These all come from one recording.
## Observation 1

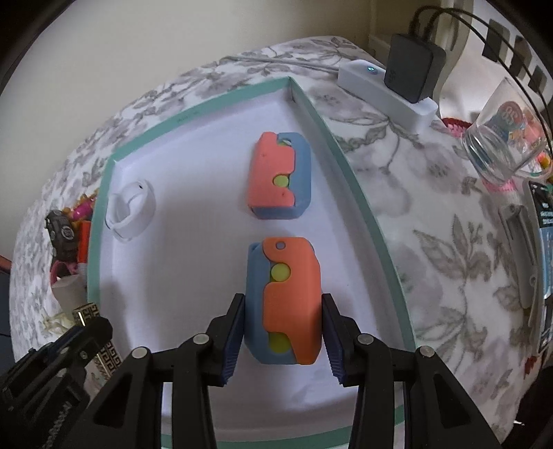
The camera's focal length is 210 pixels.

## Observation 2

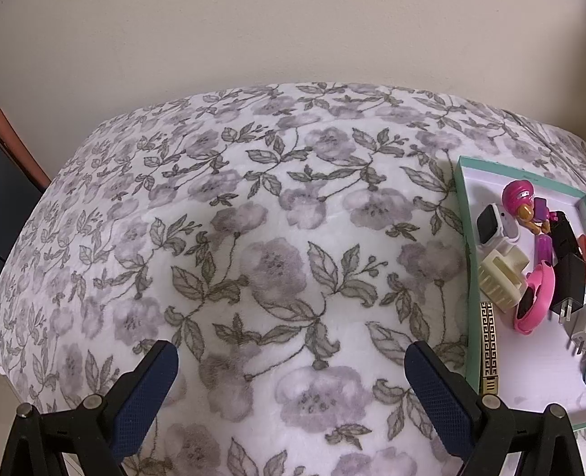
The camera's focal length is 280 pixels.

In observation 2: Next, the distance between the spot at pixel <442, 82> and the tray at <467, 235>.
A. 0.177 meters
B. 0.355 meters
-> B.
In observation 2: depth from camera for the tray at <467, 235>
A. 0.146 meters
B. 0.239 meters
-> B.
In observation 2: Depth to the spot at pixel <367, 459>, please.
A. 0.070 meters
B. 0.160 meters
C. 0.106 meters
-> B.
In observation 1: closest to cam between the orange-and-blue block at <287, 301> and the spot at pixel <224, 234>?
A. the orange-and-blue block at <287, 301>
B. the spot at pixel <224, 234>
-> A.
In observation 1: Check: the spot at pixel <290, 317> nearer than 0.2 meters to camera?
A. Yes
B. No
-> A.
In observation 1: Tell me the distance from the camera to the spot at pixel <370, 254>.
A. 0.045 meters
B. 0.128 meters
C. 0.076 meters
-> B.
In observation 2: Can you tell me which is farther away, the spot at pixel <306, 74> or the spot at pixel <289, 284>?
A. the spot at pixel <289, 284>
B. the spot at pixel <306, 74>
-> B.
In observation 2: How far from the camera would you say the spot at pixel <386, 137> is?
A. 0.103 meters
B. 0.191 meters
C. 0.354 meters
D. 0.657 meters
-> C.
